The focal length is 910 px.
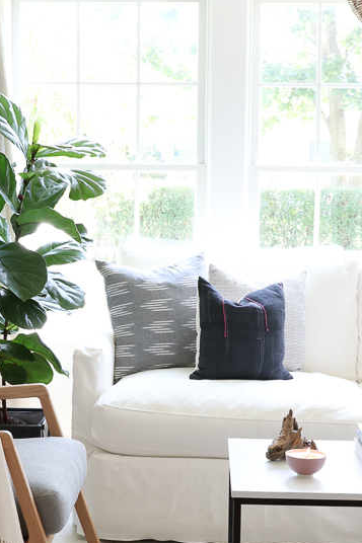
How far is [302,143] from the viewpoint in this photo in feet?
14.2

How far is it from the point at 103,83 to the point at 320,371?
169cm

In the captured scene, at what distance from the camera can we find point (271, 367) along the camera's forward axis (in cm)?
343

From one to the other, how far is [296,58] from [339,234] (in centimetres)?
84

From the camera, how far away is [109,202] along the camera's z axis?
4.34 meters

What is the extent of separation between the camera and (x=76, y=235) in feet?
10.8

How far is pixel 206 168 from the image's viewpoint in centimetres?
431

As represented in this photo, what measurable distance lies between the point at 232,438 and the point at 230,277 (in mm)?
829

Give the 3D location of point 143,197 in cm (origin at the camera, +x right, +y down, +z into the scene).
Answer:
(-18, -35, 435)

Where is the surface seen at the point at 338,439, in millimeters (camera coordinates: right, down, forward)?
(546, 583, 3146)

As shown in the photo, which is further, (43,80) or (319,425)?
(43,80)

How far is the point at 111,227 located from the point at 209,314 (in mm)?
1074

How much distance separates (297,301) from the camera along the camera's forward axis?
372 centimetres

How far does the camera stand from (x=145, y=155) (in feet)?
14.3

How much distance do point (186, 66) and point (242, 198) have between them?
0.67 meters

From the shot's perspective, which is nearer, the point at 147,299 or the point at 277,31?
the point at 147,299

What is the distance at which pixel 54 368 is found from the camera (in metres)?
3.53

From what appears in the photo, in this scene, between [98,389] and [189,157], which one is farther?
[189,157]

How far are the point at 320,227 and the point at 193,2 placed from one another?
3.93 feet

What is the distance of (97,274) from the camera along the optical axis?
426 cm

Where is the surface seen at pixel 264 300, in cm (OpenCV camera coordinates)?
(32, 11, 350)
